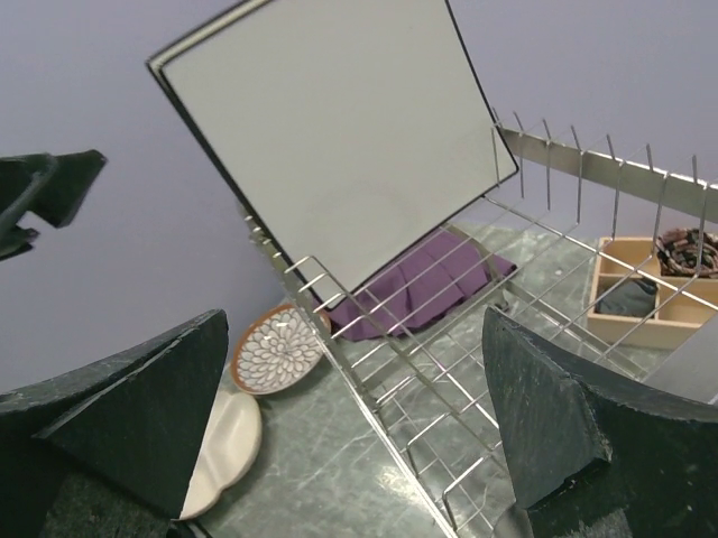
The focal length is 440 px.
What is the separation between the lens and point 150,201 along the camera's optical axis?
0.760 meters

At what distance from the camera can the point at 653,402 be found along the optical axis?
0.236 ft

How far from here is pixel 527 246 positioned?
2.636 ft

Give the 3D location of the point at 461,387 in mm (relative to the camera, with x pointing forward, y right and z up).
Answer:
(594, 126, -162)

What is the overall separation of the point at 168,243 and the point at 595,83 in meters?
0.727

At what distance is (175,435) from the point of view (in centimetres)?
11.0

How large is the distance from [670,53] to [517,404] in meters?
0.585

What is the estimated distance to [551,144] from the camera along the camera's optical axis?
0.357m

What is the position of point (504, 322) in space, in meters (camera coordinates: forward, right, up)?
(0.126, 0.039, -0.016)

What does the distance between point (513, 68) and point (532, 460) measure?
64.7 cm

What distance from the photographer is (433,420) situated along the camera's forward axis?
0.631 meters

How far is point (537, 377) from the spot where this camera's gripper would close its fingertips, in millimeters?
67

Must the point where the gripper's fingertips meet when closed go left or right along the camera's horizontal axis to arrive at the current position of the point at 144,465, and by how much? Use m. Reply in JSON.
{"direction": "left", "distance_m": 0.043}

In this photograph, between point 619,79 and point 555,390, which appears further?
point 619,79

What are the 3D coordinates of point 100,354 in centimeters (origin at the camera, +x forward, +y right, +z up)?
(74.3, -45.5, -14.9)

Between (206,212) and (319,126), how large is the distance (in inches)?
22.87

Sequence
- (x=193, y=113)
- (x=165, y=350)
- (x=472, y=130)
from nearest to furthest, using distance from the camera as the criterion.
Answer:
(x=165, y=350), (x=193, y=113), (x=472, y=130)

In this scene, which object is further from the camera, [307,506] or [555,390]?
[307,506]

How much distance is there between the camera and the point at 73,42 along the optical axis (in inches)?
25.18

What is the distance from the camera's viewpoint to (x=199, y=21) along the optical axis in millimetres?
765

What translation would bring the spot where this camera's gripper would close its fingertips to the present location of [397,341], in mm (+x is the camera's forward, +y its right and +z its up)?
(607, 56, -108)

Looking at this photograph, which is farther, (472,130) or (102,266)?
(102,266)

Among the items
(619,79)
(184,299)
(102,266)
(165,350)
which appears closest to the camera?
(165,350)

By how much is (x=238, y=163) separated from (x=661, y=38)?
0.512 metres

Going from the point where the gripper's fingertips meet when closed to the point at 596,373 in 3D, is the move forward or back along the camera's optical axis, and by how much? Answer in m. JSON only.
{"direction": "back", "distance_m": 0.059}

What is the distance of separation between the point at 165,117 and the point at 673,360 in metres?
0.807

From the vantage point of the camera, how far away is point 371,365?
74.3 cm
